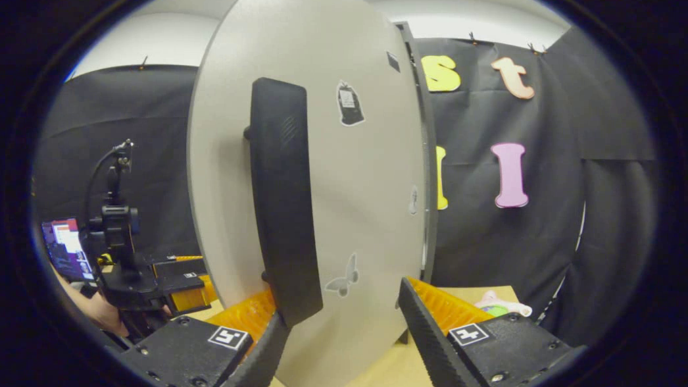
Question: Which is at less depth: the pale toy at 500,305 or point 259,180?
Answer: It's point 259,180.

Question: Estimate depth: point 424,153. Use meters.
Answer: I'd say 0.36 m.

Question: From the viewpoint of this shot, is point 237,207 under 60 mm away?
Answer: No

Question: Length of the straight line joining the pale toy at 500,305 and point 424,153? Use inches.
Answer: Straight line: 21 in.

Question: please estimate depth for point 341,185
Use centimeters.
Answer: Somewhere near 19 cm.

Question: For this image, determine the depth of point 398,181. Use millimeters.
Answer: Point 398,181 sits about 279 mm away.

